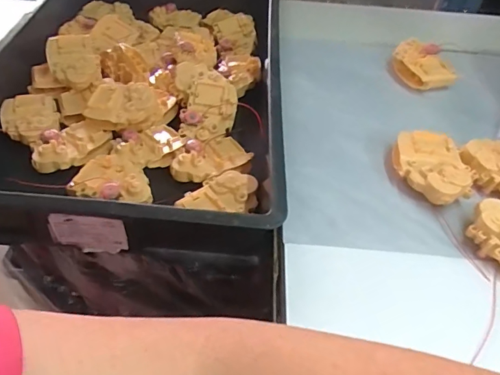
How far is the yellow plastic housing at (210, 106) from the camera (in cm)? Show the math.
Endpoints: (203, 66), (203, 141)
Physical size ~ 10.5 cm
Size in the image = 141 - 66 = 75 px
Focal length ~ 450 px
Distance from the camera = focal length * physical size / size in the image = 450 * 10.5 / 75 = 63.0 cm
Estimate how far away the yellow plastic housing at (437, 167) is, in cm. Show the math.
Endpoints: (393, 168), (471, 169)
Physical size ~ 8.5 cm
Size in the image = sqrt((471 - 393)**2 + (169 - 168)**2) = 78 px
Distance from the camera = focal length * physical size / size in the image = 450 * 8.5 / 78 = 49.0 cm
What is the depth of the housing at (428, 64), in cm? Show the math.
Endpoints: (391, 68), (453, 69)
Physical size ~ 9.0 cm
Size in the image = sqrt((453 - 391)**2 + (69 - 68)**2) = 62 px
Distance from the camera = focal length * physical size / size in the image = 450 * 9.0 / 62 = 65.3 cm
